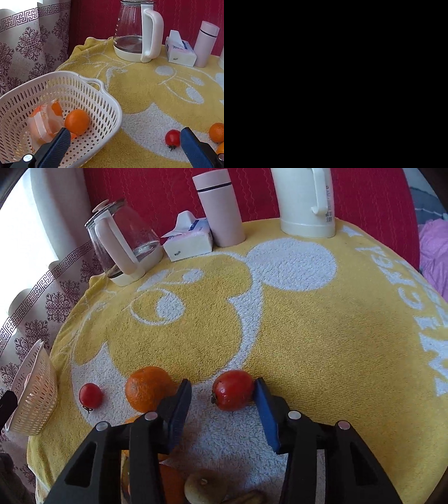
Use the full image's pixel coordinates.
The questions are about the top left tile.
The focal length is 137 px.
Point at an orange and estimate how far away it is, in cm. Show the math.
Pixel: (77, 121)
Edge pixels: (70, 111), (84, 133)
Apparent span = sqrt((84 - 70)^2 + (133 - 111)^2) = 26 px
Physical span ≈ 3.8 cm
Depth = focal length * physical span / apparent span = 137 * 3.8 / 26 = 20.0 cm
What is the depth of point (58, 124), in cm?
16.9
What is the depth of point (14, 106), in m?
0.170
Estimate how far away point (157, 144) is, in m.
0.203
